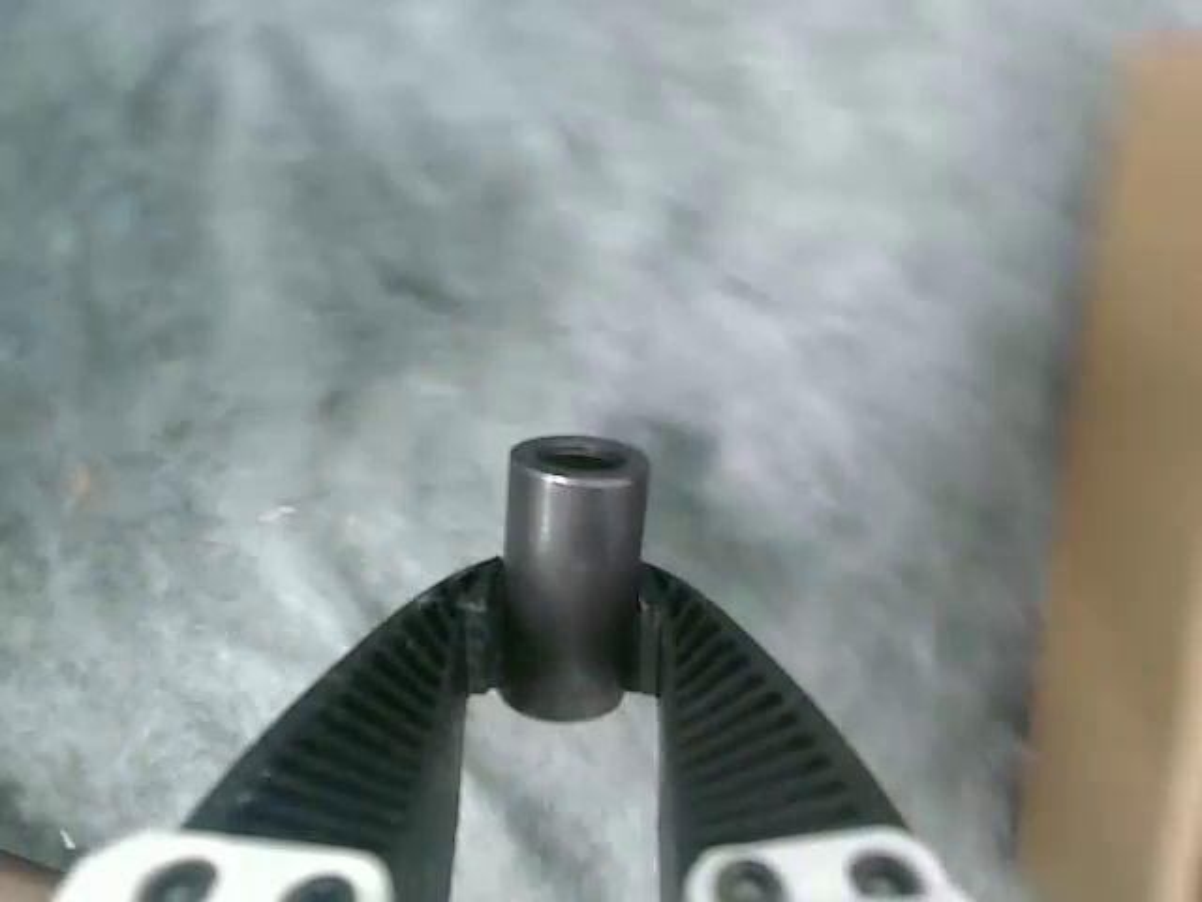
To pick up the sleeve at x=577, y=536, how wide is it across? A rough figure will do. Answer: The sleeve at x=577, y=536: about 2 cm.
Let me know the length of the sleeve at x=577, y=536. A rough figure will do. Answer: About 4 cm, I think.
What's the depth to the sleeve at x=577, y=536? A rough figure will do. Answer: About 11 cm.
